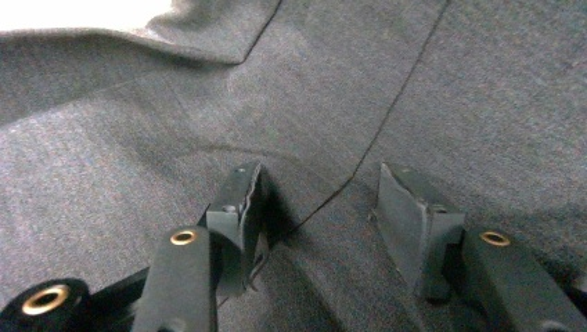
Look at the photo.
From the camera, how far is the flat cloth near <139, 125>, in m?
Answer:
About 0.159 m from the camera.
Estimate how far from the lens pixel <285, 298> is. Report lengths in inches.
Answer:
It's about 4.0 in away.
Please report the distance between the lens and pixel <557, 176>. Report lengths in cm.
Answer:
Approximately 8.8 cm.
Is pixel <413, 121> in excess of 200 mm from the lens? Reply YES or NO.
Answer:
NO.
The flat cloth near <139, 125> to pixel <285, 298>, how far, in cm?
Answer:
Best guess: 11.8 cm.
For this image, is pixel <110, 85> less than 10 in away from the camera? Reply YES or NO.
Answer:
YES.
